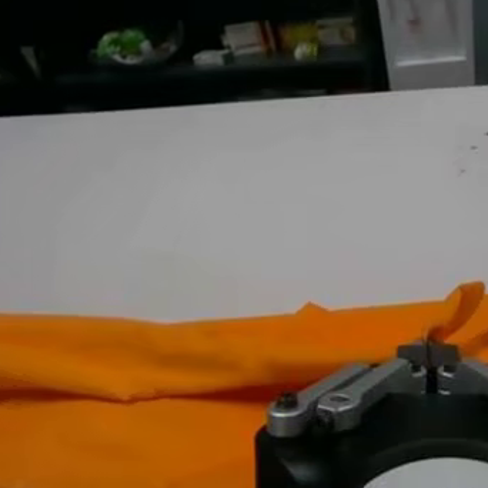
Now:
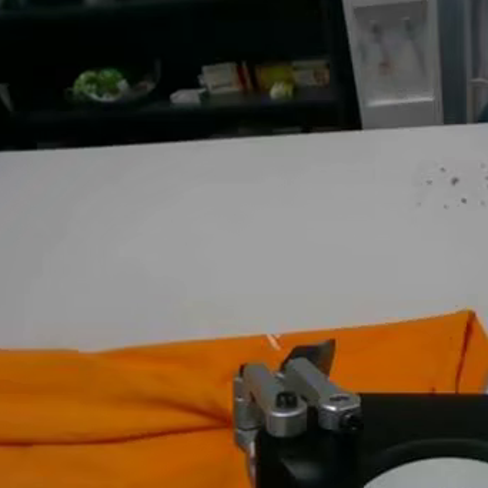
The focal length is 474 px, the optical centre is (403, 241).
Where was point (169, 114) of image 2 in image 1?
[193, 77]
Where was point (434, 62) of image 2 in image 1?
[467, 17]
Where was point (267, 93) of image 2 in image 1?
[291, 53]
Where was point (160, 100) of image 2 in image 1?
[183, 62]
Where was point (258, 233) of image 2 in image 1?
[289, 203]
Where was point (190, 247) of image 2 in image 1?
[218, 218]
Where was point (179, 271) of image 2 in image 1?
[206, 244]
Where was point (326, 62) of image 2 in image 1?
[351, 19]
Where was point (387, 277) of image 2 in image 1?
[430, 253]
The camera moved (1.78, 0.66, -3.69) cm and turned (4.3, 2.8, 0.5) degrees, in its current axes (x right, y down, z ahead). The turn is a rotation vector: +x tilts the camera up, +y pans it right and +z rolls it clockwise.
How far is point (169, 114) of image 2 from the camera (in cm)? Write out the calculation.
In image 1: (193, 77)
Lens distortion: small
With the camera's turn undone = (193, 77) rotated by (-4.3, -2.8, -0.5) degrees = (169, 115)
Disparity in y = 115 - 114 = 1 px, too small to triangulate
Estimated depth ≈ 180.9 cm
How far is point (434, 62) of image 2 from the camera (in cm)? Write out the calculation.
In image 1: (467, 17)
Lens distortion: small
With the camera's turn undone = (467, 17) rotated by (-4.3, -2.8, -0.5) degrees = (440, 60)
Disparity in x = 440 - 434 = 6 px, too small to triangulate
Estimated depth ≈ 155.3 cm
